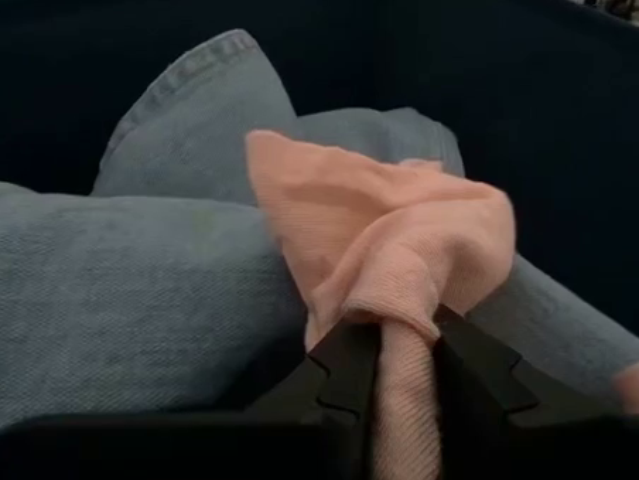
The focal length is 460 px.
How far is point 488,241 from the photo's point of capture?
10.5 cm

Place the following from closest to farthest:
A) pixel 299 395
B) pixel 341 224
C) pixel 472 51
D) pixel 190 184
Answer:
pixel 299 395 < pixel 341 224 < pixel 190 184 < pixel 472 51

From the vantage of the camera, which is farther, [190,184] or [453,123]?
[453,123]

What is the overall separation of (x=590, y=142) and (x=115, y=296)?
8.16 inches

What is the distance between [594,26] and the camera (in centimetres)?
19.2

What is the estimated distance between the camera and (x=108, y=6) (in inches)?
7.73

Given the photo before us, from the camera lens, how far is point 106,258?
11.8 cm

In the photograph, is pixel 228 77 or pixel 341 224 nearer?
pixel 341 224

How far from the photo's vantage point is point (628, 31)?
18.4 cm

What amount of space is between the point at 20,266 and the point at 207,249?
0.140 ft

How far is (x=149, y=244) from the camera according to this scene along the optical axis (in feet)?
0.397

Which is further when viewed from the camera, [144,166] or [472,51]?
[472,51]

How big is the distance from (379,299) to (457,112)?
0.647 ft

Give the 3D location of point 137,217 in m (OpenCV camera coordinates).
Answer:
(-0.048, -0.006, 0.125)

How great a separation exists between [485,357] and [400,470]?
0.023 m

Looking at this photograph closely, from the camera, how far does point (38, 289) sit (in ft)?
0.371

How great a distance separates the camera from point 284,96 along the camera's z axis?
20.2 centimetres

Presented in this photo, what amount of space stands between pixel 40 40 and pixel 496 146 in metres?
0.215

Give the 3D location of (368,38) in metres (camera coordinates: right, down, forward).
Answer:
(0.029, -0.119, 0.269)

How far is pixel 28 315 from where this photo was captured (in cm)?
11.1

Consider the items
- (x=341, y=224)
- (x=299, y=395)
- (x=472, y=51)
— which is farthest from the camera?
(x=472, y=51)

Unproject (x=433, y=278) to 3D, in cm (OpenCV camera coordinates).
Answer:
(2.4, 0.8, 9.5)

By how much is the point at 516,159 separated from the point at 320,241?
16.6 cm
